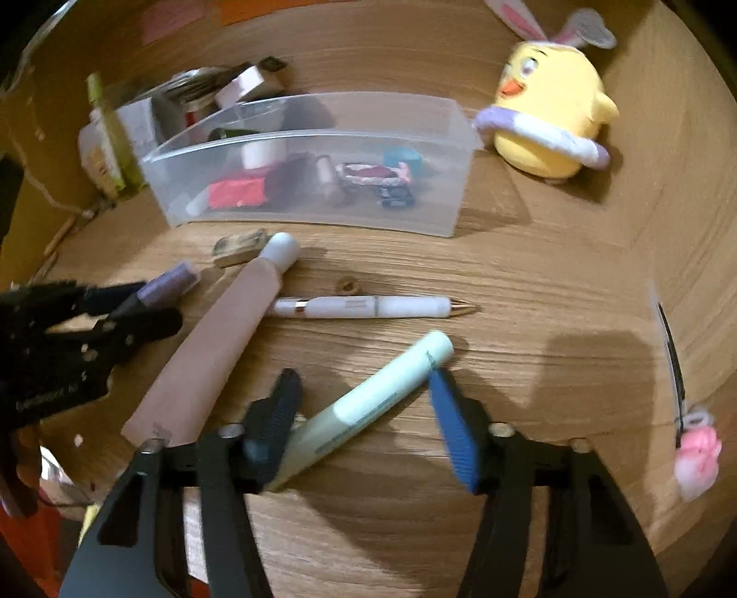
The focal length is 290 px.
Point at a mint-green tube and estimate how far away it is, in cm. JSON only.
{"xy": [368, 405], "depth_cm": 10.7}
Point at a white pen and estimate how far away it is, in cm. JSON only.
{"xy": [368, 307], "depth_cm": 14.4}
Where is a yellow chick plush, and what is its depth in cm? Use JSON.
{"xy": [555, 120], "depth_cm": 18.0}
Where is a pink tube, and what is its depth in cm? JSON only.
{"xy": [216, 345], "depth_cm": 12.0}
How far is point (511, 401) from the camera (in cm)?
11.7
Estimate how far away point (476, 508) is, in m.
0.088
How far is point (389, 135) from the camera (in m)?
0.139
